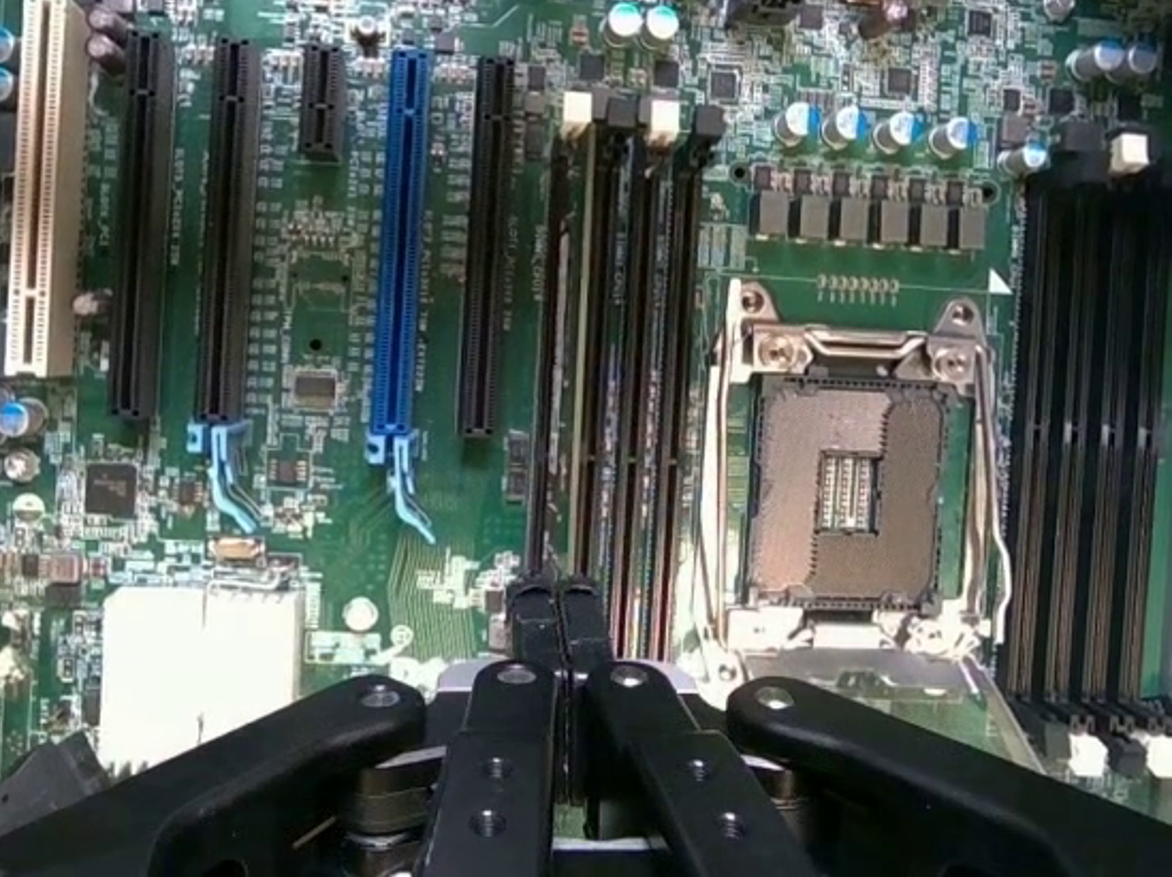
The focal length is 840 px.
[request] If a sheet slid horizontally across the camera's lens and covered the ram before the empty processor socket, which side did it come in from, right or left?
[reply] left
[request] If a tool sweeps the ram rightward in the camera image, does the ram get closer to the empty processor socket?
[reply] yes
